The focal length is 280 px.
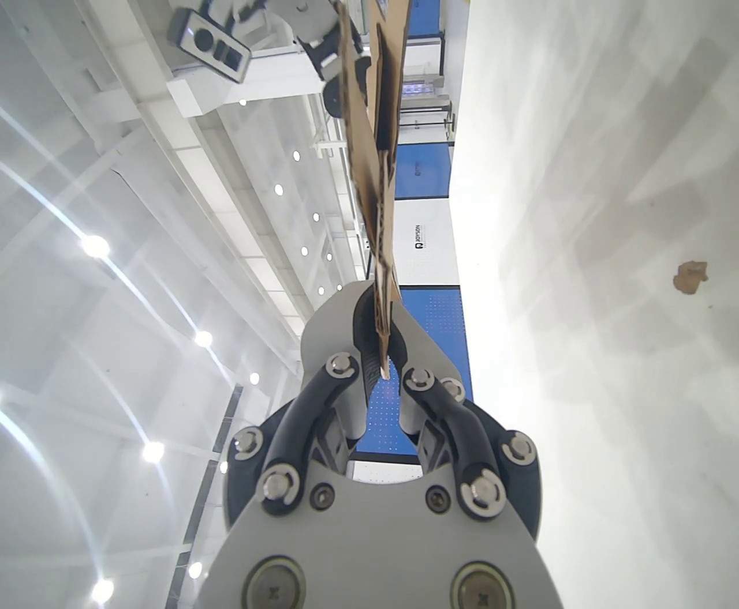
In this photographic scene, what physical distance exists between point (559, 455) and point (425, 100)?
596.4cm

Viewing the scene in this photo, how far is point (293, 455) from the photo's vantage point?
6.4 cm

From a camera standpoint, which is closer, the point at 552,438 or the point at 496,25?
the point at 552,438

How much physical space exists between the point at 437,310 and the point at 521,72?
7.884 feet

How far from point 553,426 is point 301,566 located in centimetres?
19.4

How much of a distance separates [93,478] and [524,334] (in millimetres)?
4137

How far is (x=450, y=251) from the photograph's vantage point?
3.091 metres

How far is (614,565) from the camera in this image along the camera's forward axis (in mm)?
112

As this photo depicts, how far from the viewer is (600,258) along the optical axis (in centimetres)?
14.3

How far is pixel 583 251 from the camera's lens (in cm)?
15.8

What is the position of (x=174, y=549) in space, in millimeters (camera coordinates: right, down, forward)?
(-2505, 3026, 3133)

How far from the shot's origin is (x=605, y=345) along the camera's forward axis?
13.6cm

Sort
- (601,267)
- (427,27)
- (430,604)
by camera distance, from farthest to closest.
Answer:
1. (427,27)
2. (601,267)
3. (430,604)

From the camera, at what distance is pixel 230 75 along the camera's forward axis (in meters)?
0.254

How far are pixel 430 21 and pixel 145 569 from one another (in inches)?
351.10

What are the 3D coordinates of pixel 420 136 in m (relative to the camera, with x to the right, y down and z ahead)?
(0.714, -2.781, 4.472)

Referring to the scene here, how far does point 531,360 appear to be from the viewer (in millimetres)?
225

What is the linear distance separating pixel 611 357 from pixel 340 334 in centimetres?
13.3

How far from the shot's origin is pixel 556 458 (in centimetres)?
17.7

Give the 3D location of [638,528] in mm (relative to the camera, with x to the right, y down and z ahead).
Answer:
(110, 95, 102)

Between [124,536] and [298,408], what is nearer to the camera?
[298,408]

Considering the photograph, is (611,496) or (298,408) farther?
(611,496)

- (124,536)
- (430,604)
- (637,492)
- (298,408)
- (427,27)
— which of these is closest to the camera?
(430,604)
